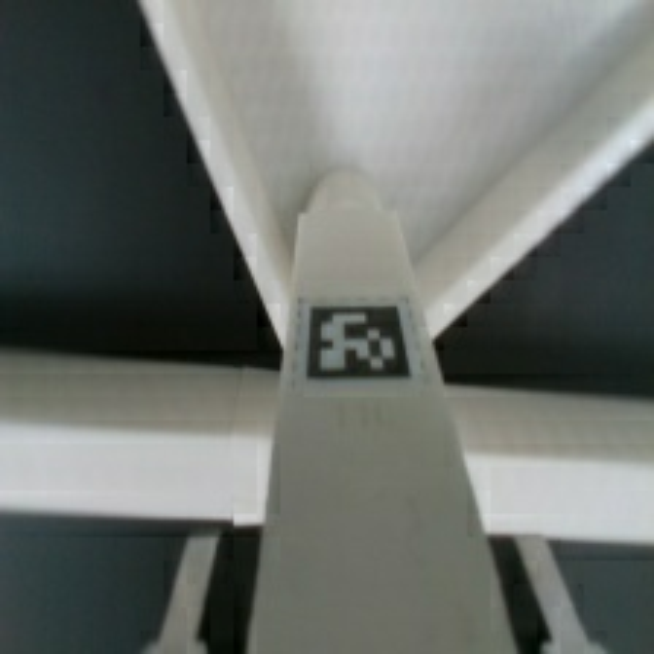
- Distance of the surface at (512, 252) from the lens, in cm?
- 16.5 centimetres
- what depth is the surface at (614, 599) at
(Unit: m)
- 0.230 metres
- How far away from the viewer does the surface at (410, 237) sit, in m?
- 0.181 metres
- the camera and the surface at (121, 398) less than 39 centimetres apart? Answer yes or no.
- yes
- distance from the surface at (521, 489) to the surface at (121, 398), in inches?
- 6.1 inches
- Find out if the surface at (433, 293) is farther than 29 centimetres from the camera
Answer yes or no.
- no
